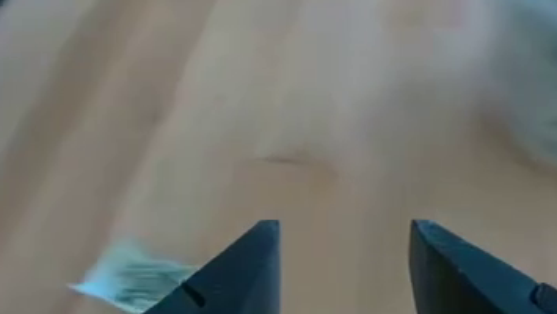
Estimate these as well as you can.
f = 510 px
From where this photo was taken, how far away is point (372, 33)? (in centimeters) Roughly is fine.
Point (372, 33) sits 26 cm from the camera.
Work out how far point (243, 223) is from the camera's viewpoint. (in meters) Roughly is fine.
Point (243, 223) appears at a camera distance of 0.21 m.
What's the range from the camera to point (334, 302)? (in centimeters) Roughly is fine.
The range from the camera to point (334, 302) is 18 cm.
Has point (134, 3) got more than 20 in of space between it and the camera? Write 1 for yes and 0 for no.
0
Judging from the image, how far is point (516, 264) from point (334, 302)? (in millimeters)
The actual distance between point (516, 264) and point (334, 302) is close to 68 mm.
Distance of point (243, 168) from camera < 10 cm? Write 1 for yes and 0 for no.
0
